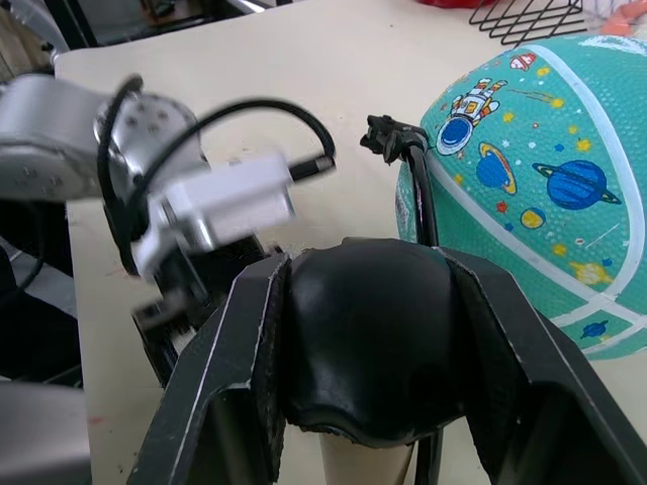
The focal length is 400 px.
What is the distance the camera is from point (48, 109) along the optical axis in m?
0.231

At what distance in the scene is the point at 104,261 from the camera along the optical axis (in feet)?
1.088

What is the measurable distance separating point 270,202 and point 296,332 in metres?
0.108

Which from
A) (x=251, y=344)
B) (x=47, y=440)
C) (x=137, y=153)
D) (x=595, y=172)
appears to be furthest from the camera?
(x=47, y=440)

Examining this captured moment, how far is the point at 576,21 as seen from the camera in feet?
1.916

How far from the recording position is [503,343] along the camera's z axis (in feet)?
0.202

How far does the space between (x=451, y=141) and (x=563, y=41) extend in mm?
76

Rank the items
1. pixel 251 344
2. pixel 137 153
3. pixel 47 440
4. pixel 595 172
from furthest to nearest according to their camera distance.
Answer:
1. pixel 47 440
2. pixel 137 153
3. pixel 595 172
4. pixel 251 344

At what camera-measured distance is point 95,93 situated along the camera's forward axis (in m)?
0.243

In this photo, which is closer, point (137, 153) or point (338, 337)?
point (338, 337)

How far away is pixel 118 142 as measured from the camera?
8.61 inches

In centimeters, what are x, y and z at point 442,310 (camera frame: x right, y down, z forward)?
(2.2, 1.3, 7.3)

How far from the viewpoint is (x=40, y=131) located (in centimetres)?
22.5

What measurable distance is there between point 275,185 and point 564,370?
0.132 meters

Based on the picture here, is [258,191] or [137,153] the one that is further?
[137,153]

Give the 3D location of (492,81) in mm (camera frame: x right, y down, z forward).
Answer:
(86, -81, 198)

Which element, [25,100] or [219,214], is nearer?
[219,214]

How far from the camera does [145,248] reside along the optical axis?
0.182m

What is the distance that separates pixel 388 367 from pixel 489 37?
2.108ft

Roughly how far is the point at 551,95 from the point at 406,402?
0.171 m

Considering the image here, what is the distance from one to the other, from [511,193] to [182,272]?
0.154 m

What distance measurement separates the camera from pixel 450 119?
0.658 feet

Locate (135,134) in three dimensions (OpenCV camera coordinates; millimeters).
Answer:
(-103, -59, 219)
